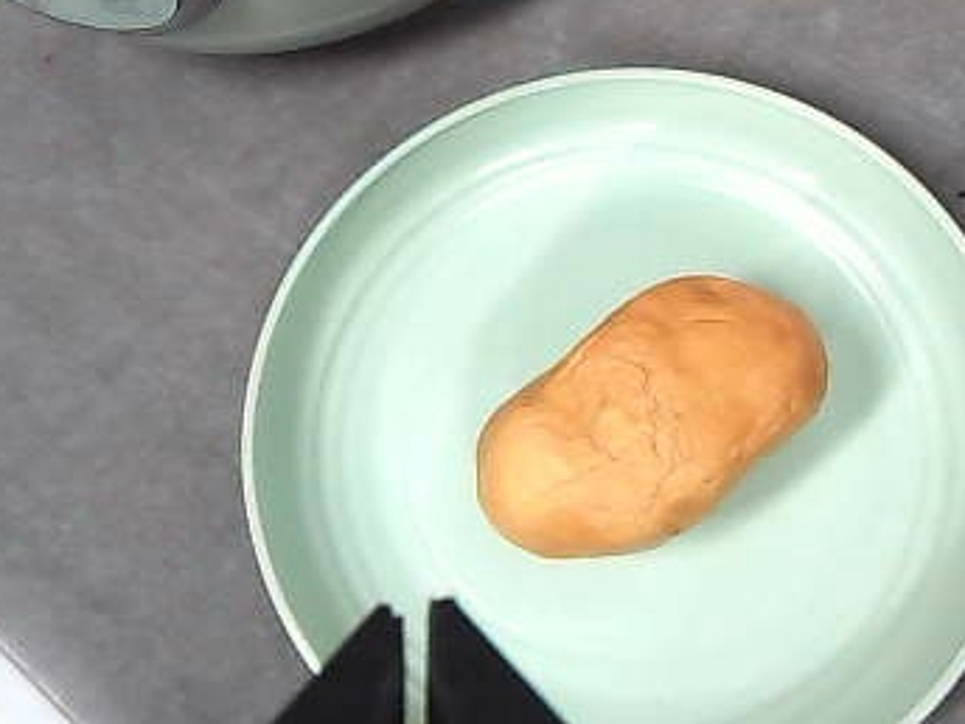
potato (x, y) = column 655, row 413
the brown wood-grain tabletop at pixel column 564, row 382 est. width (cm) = not in view
